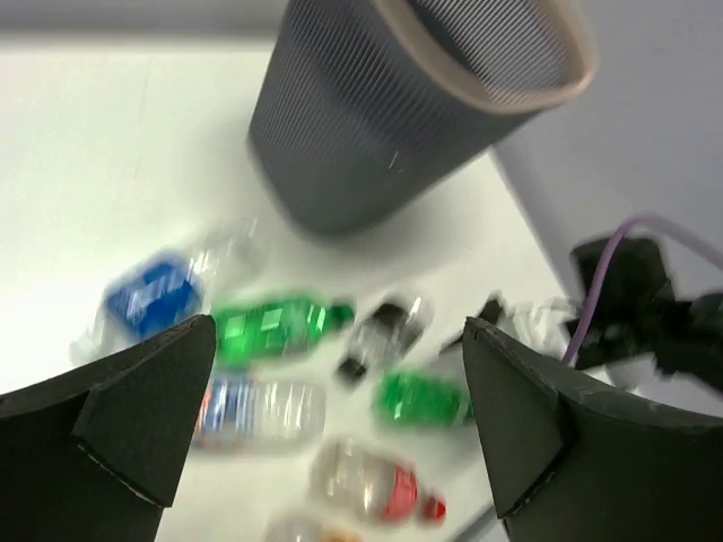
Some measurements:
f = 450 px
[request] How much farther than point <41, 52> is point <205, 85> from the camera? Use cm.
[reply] 8.3 cm.
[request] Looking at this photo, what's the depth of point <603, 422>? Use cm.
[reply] 6.5 cm.
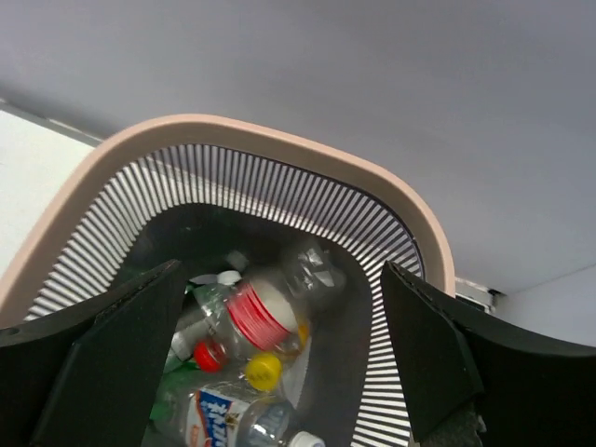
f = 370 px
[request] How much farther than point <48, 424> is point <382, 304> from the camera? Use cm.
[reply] 25.1 cm.
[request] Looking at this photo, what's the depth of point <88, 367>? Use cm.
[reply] 8.3 cm.
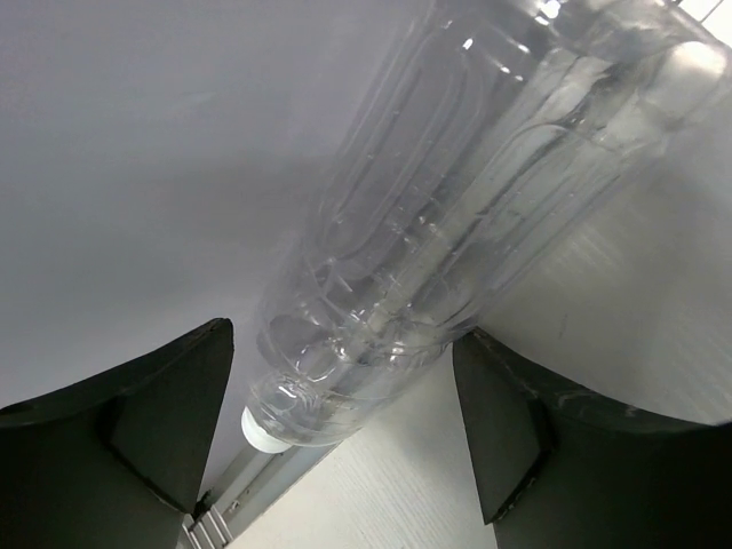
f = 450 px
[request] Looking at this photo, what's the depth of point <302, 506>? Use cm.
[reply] 24.2 cm.
